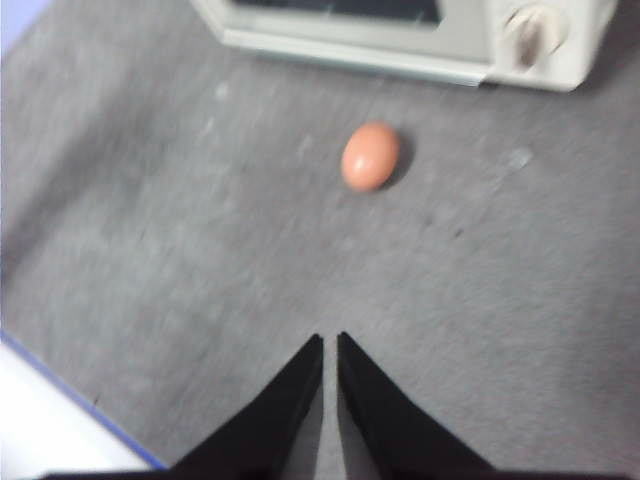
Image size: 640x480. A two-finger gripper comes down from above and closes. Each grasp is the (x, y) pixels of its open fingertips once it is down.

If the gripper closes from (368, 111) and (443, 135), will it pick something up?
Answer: No

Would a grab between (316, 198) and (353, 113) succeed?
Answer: No

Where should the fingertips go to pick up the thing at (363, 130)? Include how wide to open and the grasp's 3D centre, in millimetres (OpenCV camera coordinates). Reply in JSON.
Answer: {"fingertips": [[349, 209], [394, 121]], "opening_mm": 90, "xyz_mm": [38, -63, 382]}

